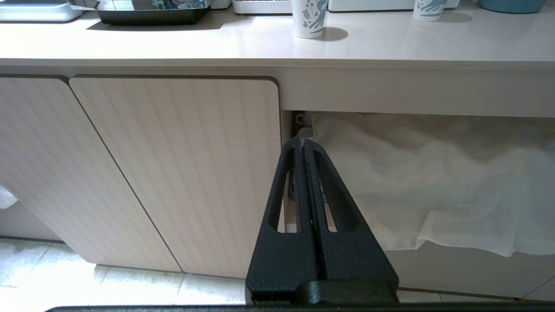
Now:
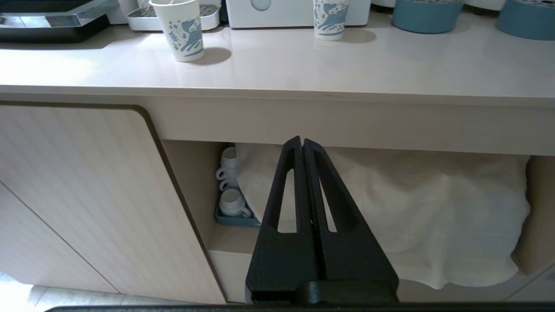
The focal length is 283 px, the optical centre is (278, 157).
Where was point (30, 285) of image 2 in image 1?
[94, 264]
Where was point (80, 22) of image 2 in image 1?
[204, 4]
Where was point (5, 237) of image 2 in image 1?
[91, 213]
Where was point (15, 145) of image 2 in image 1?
[141, 117]
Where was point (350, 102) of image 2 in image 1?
[475, 70]
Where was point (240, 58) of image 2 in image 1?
[355, 36]
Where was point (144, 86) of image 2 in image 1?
[286, 57]
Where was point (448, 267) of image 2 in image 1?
[519, 236]
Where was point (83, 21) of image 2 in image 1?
[207, 2]
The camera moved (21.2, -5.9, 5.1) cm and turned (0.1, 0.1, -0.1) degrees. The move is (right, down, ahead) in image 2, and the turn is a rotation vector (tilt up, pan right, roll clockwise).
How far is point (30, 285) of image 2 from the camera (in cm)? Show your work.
Match in image 1: (94, 264)
Lens distortion: small
Corrected for the turn = (94, 264) rotated by (-0.1, -0.1, 0.1) degrees = (93, 264)
Parallax in x = 93 - 30 = 63 px
Pixels from centre = 93 - 278 = -185 px
Depth = (focal length · move right - pixels from centre · move ahead) / parallax = (283 · 21.2 - (-185) · 5.1) / 63 = (5999.6 - (-943.5)) / 63 = 6943.1 / 63 = 110.2 cm
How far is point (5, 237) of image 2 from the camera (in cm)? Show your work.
Match in image 1: (91, 213)
Lens distortion: small
Corrected for the turn = (91, 213) rotated by (-0.1, -0.1, 0.1) degrees = (90, 213)
Parallax in x = 90 - 5 = 85 px
Pixels from centre = 90 - 278 = -188 px
Depth = (focal length · move right - pixels from centre · move ahead) / parallax = (283 · 21.2 - (-188) · 5.1) / 85 = (5999.6 - (-958.8)) / 85 = 6958.4 / 85 = 81.9 cm
